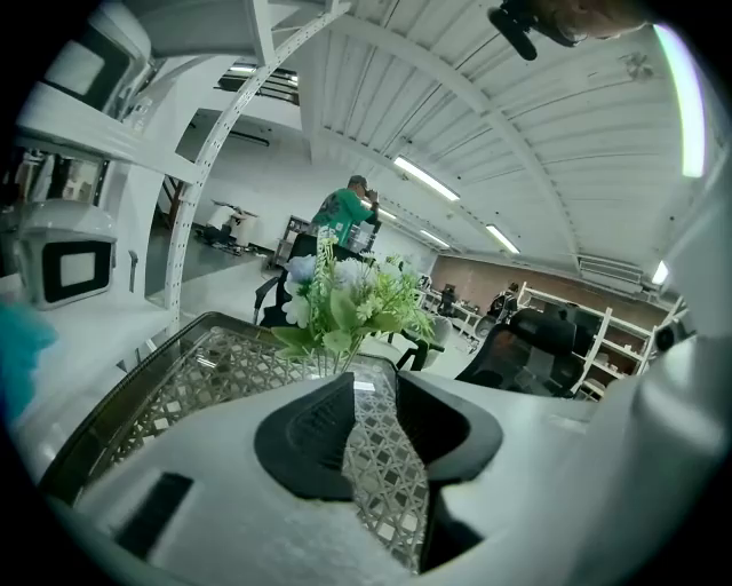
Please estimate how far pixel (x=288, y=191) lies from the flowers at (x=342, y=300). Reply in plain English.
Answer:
approx 4.32 meters
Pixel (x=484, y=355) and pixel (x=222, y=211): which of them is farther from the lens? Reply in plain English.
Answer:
Pixel (x=222, y=211) is further away.
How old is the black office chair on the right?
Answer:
Can't tell from the photo.
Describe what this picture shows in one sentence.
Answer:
A fisheye view from a gripper shows a bunch of pale flowers with green leaves by a lattice-patterned surface, in a white-walled workspace with chairs, shelves and a person in a green shirt.
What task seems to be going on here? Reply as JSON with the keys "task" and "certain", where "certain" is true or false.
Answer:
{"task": "handling or arranging a bunch of flowers with a gripper", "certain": false}
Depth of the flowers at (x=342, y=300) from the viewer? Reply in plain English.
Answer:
That's 0.17 meters.
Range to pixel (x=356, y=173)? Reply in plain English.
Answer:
Around 3.81 meters.
